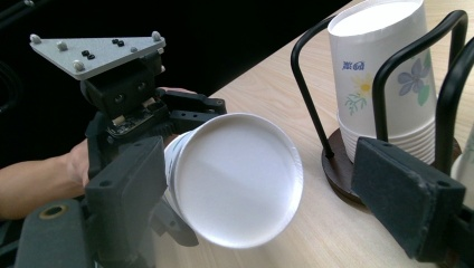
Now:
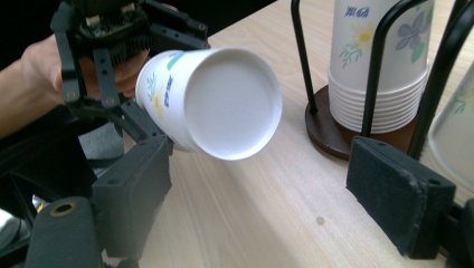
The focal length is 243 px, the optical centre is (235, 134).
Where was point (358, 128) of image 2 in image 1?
hidden
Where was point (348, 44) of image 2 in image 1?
[351, 93]
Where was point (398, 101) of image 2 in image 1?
[414, 142]
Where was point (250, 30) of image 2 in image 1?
[261, 77]
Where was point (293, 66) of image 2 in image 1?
[305, 109]
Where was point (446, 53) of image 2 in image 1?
[444, 108]
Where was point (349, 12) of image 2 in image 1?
[346, 66]
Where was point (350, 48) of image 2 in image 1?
[353, 97]
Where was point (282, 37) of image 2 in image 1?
[291, 81]
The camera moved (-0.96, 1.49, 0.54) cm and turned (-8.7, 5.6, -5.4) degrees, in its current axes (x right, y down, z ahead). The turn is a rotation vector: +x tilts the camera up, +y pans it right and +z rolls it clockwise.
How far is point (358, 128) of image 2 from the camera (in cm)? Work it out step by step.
In image 1: hidden, so can't triangulate
Depth ~ 21.0 cm
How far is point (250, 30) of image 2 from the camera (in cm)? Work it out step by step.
In image 1: (261, 77)
Lens distortion: small
Corrected for the turn = (261, 77) rotated by (8.7, -5.6, 5.4) degrees = (245, 39)
Disparity in y = 39 - 30 = 9 px, too small to triangulate
Depth ~ 44.4 cm
